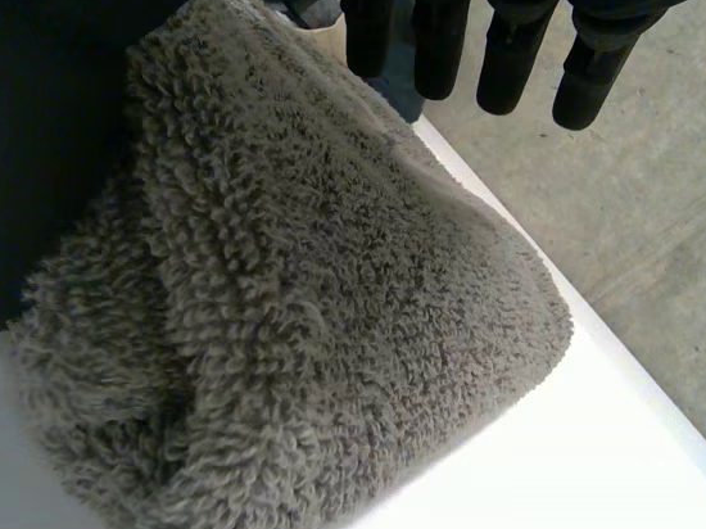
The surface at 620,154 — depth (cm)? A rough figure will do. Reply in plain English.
In this image, the depth of the surface at 620,154 is roughly 63 centimeters.

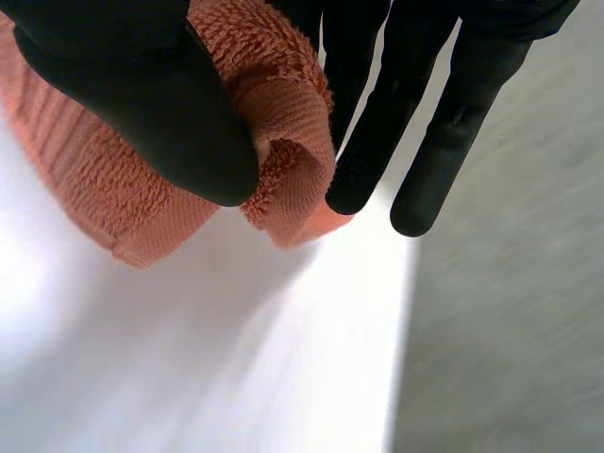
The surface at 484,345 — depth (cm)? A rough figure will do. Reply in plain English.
In this image, the depth of the surface at 484,345 is roughly 80 centimeters.

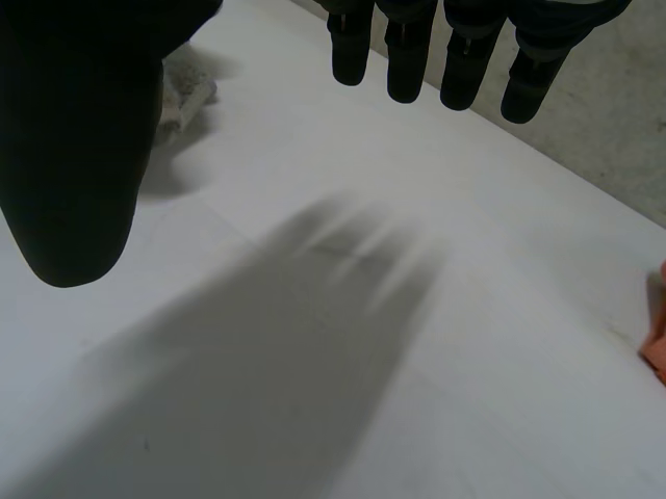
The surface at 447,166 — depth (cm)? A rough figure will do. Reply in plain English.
In this image, the depth of the surface at 447,166 is roughly 40 centimeters.

